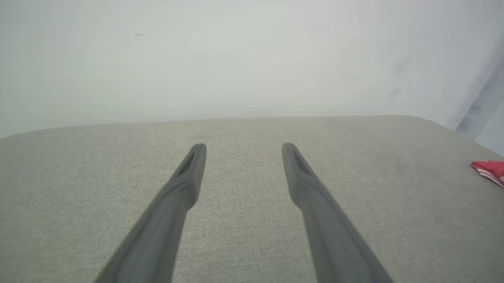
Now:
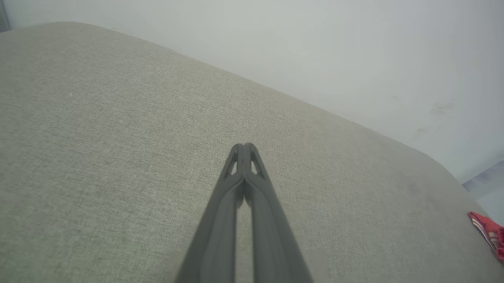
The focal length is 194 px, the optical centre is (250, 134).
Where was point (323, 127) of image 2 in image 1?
[283, 142]
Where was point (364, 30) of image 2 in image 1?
[292, 29]
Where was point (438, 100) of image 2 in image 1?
[393, 61]
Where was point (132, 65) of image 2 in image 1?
[58, 164]
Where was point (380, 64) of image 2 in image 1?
[322, 52]
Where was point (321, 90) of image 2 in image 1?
[279, 98]
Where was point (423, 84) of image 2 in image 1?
[371, 52]
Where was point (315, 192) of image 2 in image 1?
[284, 231]
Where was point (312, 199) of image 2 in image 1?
[282, 241]
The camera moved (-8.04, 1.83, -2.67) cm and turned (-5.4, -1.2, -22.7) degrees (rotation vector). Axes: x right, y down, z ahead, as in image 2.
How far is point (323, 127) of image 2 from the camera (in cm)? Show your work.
Match in image 1: (283, 142)
Lens distortion: small
Without the rotation = (283, 142) rotated by (5.4, 1.2, 22.7) degrees = (285, 137)
Parallax in x = 285 - 323 = -38 px
Pixels from centre = 285 - 250 = 35 px
Depth = (focal length · move right - pixels from centre · move ahead) / parallax = (194 · (-8.04) - 35 · (-2.67)) / (-38) = (-1559.76 - (-93.45)) / (-38) = -1466.31 / (-38) = 38.6 cm
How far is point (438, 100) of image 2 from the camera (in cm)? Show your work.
Match in image 1: (393, 61)
Lens distortion: too large to triangulate
Estimated depth ≈ 65.0 cm
